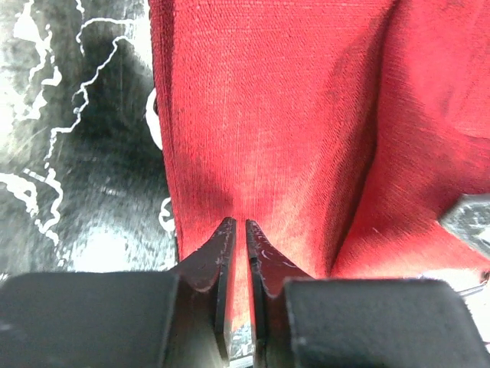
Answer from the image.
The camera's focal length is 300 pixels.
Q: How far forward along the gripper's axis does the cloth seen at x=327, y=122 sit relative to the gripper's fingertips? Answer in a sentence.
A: The cloth lies ahead of the gripper tips, along the gripper axis, by 0.042 m.
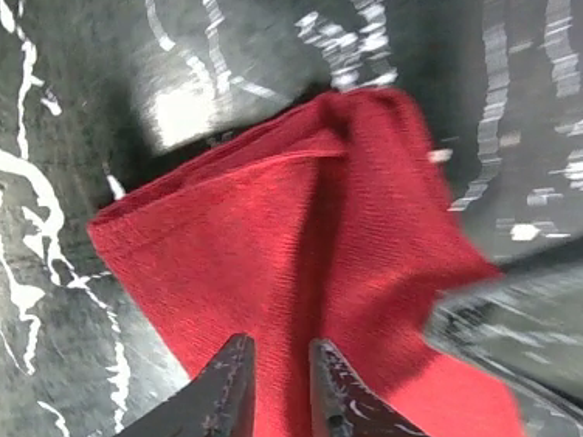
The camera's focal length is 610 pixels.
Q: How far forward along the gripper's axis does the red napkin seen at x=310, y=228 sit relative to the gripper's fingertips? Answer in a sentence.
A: The red napkin lies ahead of the gripper tips, along the gripper axis, by 0.038 m.
